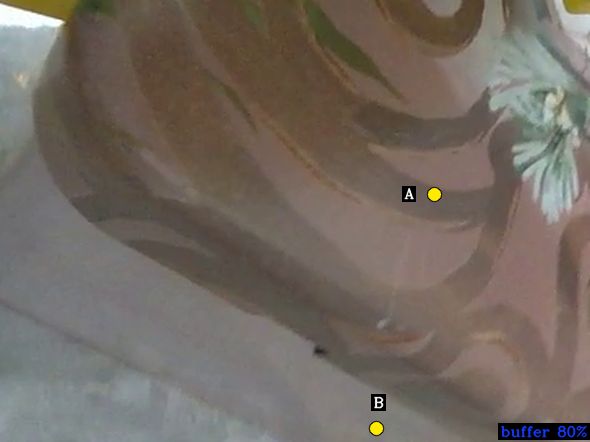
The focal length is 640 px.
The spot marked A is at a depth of 3 in.
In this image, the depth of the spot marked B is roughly 6 in.
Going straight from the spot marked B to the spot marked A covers 4 in.
